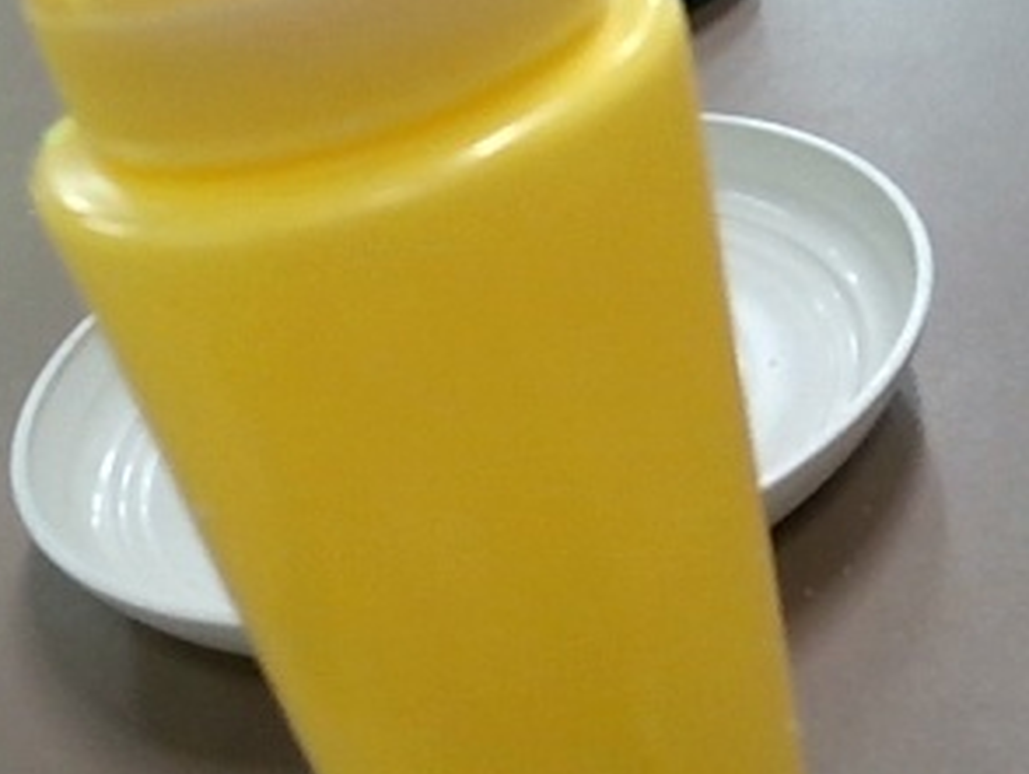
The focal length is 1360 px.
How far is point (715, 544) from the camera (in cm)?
10.4
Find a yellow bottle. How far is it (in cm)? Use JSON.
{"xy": [376, 197], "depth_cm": 7.7}
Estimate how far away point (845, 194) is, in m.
0.310
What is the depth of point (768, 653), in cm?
11.8
